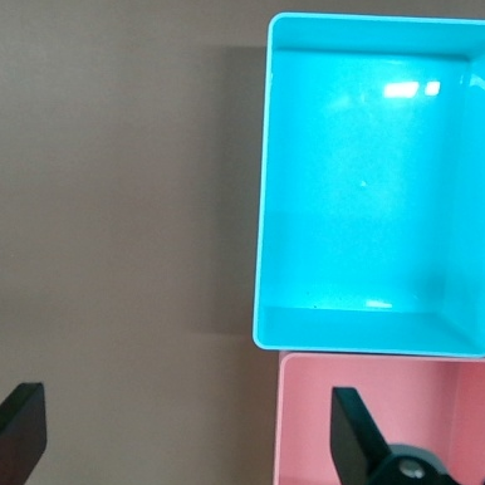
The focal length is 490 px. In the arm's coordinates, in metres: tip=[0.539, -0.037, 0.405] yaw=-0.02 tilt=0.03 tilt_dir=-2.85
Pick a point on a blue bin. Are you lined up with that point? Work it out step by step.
Blue bin: pixel (390, 326)
Spot straight below the gripper: (222, 227)
Gap right in the picture ≈ 0.188 m
Gap up in the picture ≈ -0.108 m
Picture right, in the arm's axes = (cos(yaw), sin(yaw)) = (cos(-0.02), sin(-0.02)) = (1.000, -0.020)
Picture up, in the arm's axes = (-sin(yaw), cos(yaw)) = (0.020, 1.000)
Move = gap right × picture right + gap up × picture up = 0.188 × (1.000, -0.020) + (-0.108) × (0.020, 1.000) = (0.186, -0.112) m
Goal = tip + move = (0.539, -0.037) + (0.186, -0.112) = (0.725, -0.149) m
Distance to move = √(0.186² + (-0.112)²) = 0.217 m
Lined up (within 0.02 m)? 0.217 ≥ 0.02, so no
